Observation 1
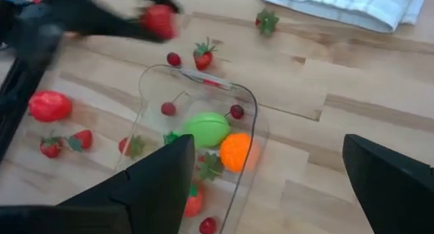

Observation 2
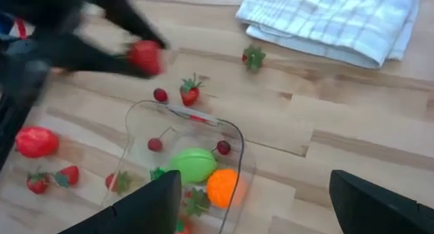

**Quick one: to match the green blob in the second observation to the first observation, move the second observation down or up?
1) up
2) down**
1)

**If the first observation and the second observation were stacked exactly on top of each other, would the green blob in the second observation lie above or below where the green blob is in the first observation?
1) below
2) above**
1)

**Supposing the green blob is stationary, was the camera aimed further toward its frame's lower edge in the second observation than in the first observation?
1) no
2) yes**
1)

